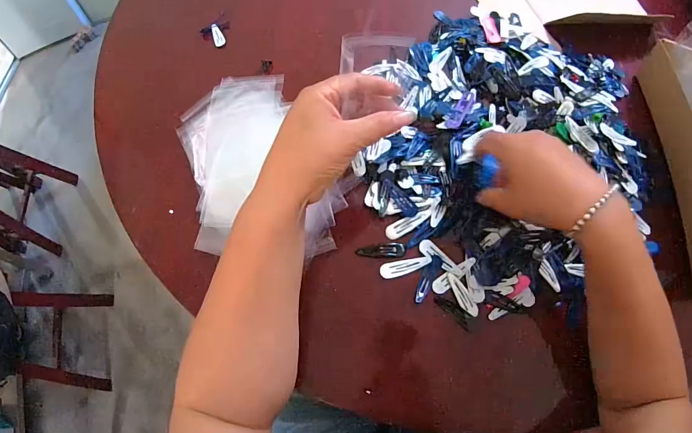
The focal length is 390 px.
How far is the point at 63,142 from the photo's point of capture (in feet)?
5.128

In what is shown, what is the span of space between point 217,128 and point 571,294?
0.412 m

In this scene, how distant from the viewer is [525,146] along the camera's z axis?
0.278 meters

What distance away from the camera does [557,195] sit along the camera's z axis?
26.0cm

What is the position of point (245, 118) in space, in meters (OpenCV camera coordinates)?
(-0.114, -0.109, 0.411)

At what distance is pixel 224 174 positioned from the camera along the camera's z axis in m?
0.384

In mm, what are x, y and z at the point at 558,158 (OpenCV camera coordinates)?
(164, -47, 264)

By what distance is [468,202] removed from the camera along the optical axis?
14.10 inches

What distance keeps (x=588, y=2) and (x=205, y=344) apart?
2.268ft

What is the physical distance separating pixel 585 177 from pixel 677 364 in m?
0.183

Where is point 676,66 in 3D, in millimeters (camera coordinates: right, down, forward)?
(392, -187, 306)

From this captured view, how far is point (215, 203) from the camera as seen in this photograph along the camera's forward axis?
1.225ft

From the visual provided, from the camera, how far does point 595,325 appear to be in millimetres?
260

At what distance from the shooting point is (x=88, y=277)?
125.4cm

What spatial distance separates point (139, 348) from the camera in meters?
1.122
